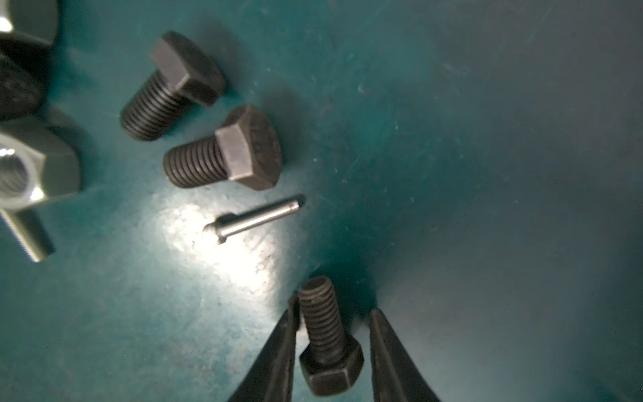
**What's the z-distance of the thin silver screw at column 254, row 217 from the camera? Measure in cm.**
Around 8.3 centimeters.

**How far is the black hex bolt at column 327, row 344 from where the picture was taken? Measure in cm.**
Around 7.7 centimeters.

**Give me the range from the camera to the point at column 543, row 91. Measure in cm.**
It's about 7.6 centimeters away.

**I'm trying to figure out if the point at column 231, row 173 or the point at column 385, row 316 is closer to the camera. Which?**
The closer one is the point at column 231, row 173.

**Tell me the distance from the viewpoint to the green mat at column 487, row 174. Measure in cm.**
The depth is 8.2 centimeters.

